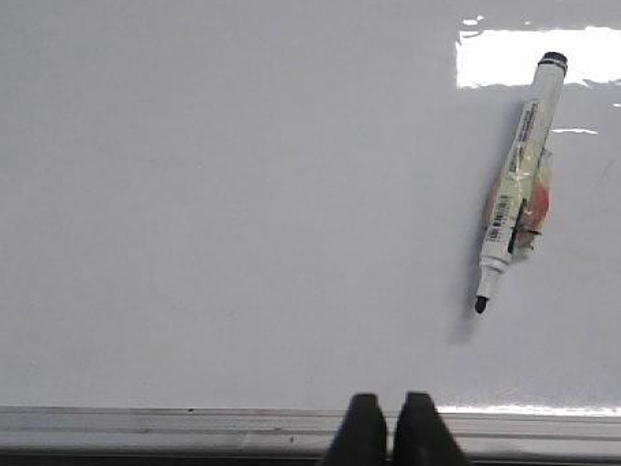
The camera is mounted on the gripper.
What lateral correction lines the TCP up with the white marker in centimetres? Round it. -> 6 to the right
